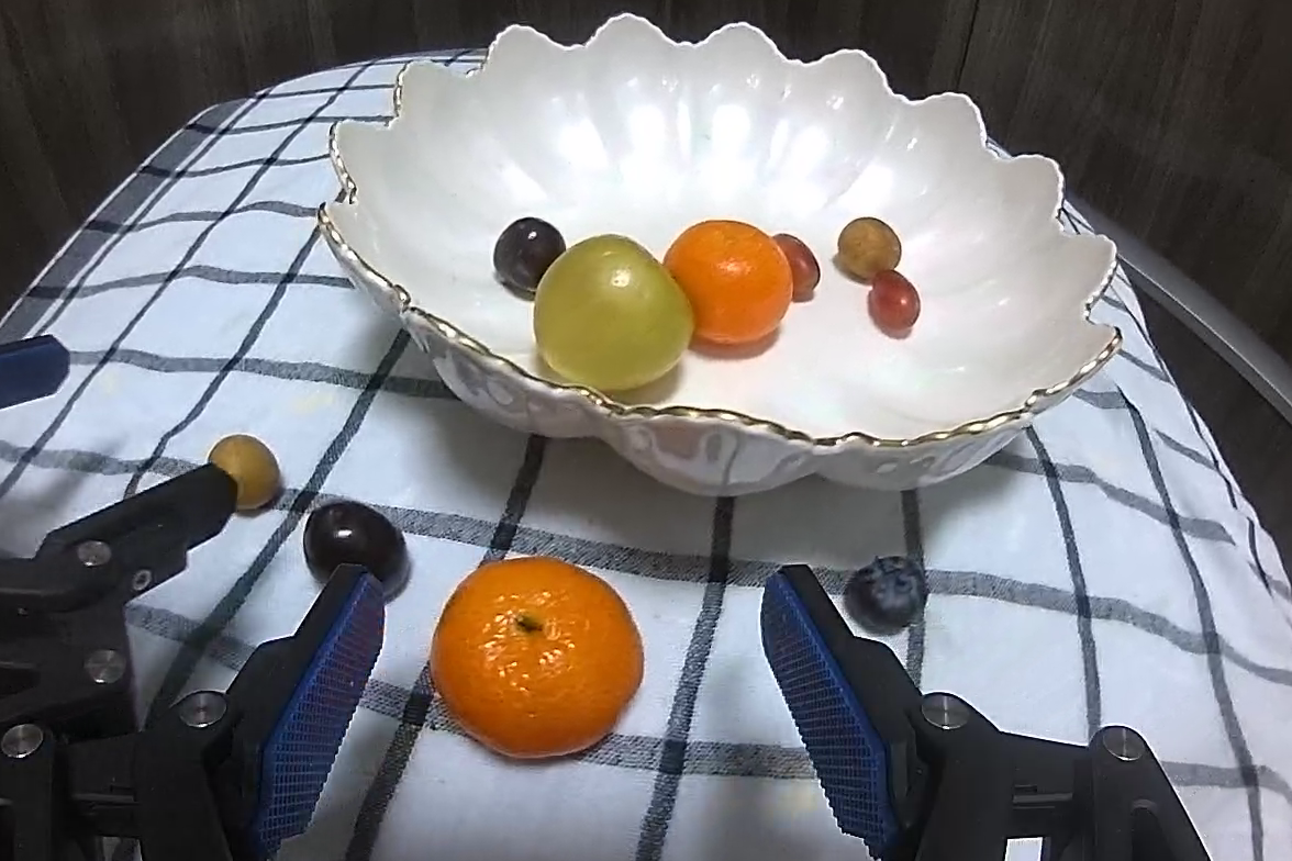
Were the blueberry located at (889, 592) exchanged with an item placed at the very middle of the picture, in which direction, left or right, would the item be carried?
right

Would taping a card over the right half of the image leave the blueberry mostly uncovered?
no

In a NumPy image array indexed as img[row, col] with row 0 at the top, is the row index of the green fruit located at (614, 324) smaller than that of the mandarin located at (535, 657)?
yes

